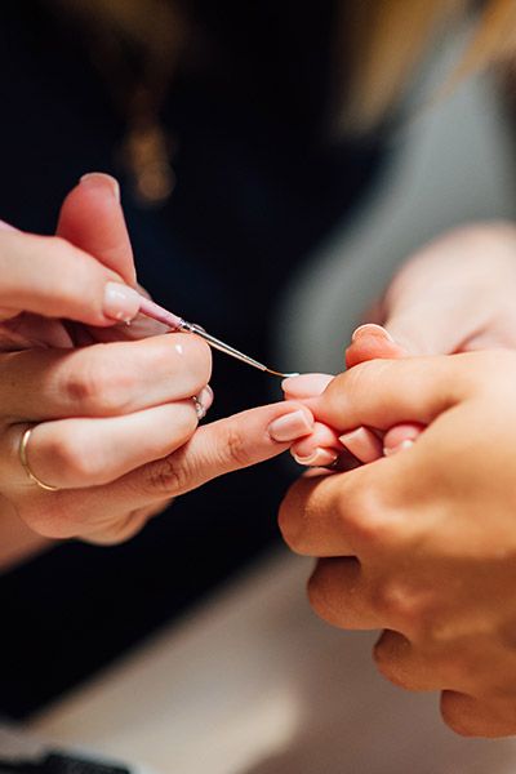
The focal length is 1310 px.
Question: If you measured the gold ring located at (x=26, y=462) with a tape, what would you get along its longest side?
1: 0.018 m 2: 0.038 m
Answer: 1

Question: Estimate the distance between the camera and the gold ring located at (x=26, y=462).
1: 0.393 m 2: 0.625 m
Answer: 1

